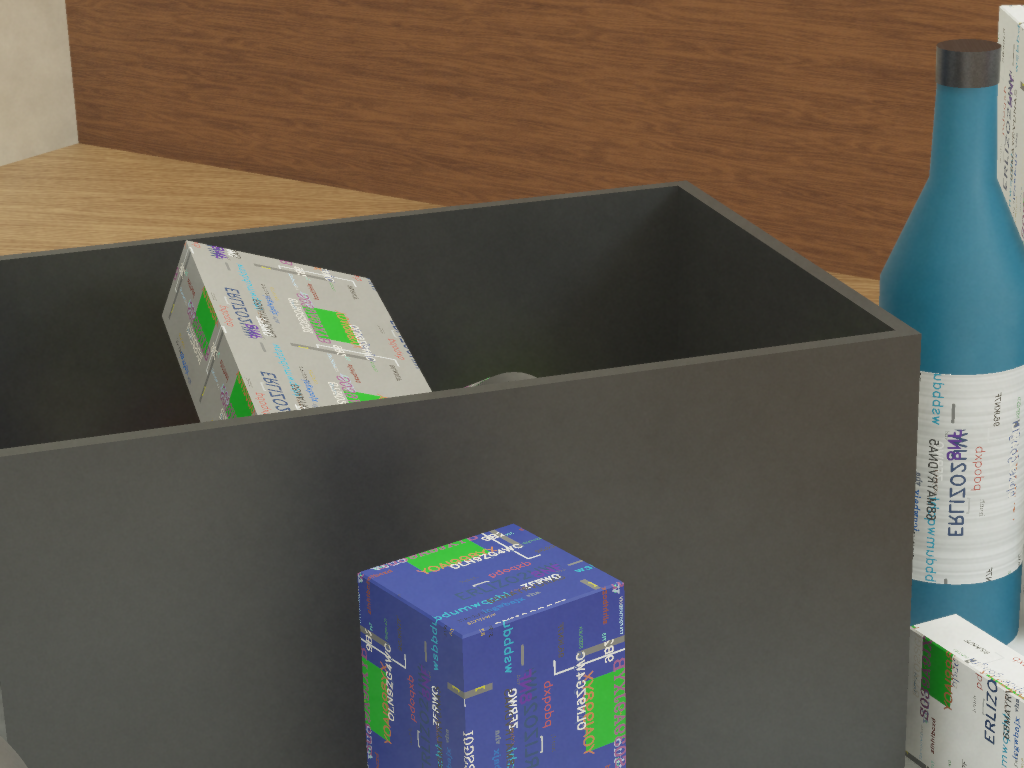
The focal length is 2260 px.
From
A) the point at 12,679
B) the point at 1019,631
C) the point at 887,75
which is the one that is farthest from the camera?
the point at 887,75

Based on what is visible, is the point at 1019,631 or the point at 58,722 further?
the point at 1019,631

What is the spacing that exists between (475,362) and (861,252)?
310.8 cm

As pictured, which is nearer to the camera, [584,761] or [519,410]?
[584,761]

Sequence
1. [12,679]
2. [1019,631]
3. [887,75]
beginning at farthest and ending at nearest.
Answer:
[887,75], [1019,631], [12,679]

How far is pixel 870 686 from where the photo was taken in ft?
3.193

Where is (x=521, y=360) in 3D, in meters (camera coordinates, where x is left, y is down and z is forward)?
(-0.005, -0.012, 1.153)

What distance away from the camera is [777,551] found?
3.073 feet

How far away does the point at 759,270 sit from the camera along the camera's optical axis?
105.9 cm

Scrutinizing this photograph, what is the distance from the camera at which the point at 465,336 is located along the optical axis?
113.9cm

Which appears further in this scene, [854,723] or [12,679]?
[854,723]

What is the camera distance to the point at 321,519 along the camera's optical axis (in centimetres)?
86.9

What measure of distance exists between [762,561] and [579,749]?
0.171 meters

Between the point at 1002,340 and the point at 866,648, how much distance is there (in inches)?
7.53

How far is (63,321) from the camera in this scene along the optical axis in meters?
1.074

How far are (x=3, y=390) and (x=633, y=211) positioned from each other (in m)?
0.324

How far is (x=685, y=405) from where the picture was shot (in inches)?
35.48

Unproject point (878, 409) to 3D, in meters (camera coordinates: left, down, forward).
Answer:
(-0.151, 0.010, 0.929)

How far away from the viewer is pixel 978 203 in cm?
106.9

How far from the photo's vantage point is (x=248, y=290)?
1.010 metres

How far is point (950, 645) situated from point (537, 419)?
0.782 feet

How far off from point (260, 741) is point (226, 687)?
29mm

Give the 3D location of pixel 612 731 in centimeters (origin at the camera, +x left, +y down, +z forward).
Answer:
(-3.6, 12.3, 80.3)
